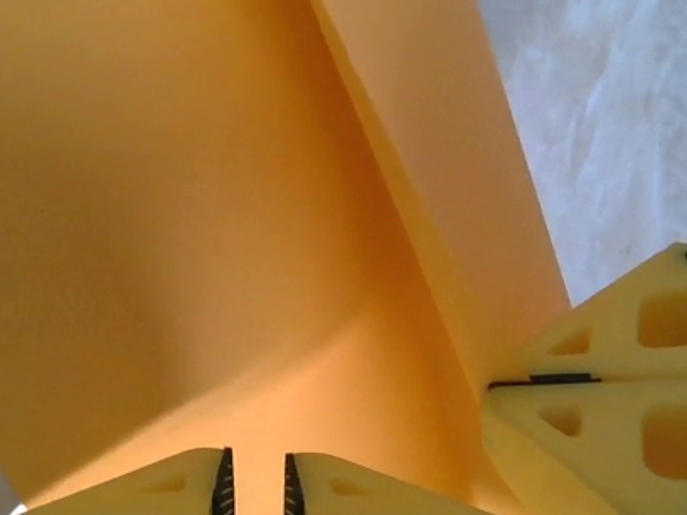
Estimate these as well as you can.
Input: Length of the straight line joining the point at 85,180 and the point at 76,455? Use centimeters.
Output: About 4.2 cm
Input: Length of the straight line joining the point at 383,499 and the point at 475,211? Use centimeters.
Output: About 5.4 cm
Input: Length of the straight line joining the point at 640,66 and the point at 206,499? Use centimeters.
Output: About 25.1 cm
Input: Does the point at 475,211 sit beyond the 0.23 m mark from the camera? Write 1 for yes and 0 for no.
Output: 0
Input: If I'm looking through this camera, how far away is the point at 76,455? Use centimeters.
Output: About 9.8 cm
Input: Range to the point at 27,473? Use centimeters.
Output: About 9.2 cm
